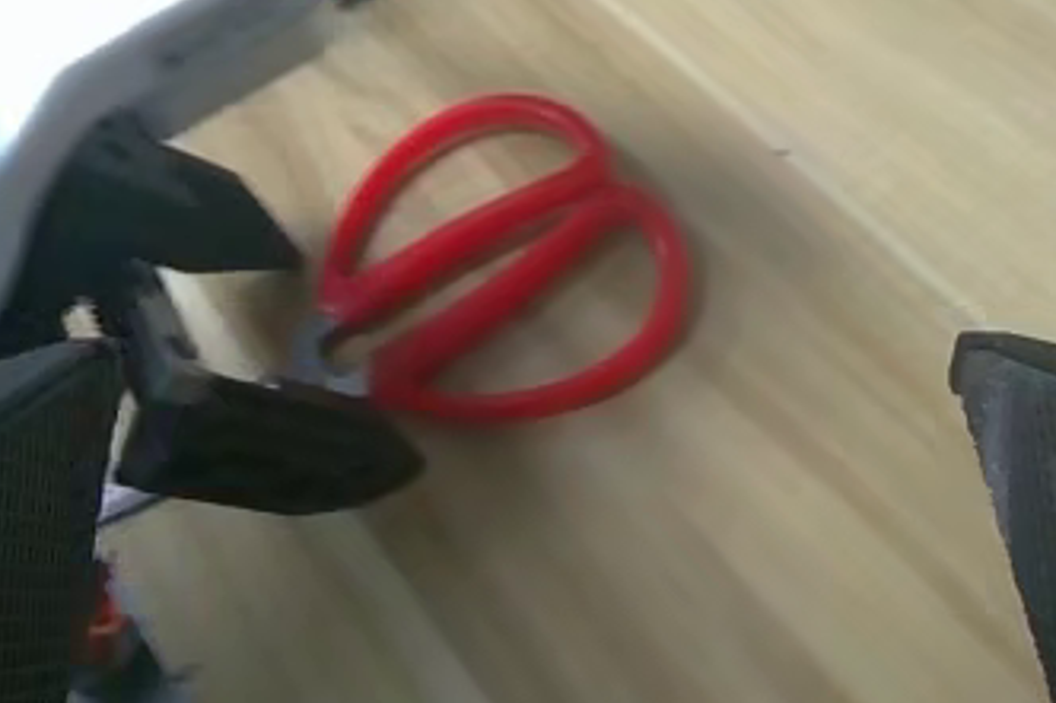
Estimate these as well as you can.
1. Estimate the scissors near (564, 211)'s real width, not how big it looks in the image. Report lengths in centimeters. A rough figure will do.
It measures about 9 centimeters.
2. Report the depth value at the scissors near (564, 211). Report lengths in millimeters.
Maybe 313 millimeters.
